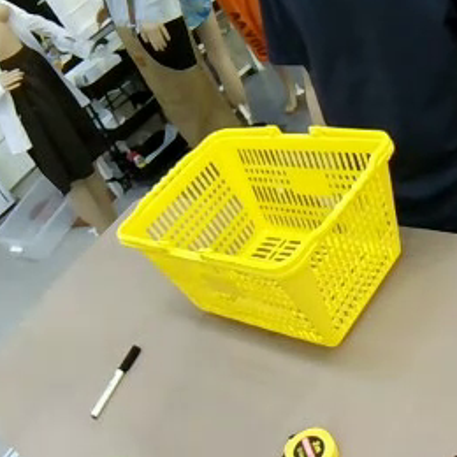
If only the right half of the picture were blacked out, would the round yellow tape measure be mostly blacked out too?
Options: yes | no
yes

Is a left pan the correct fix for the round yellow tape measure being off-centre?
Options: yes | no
no

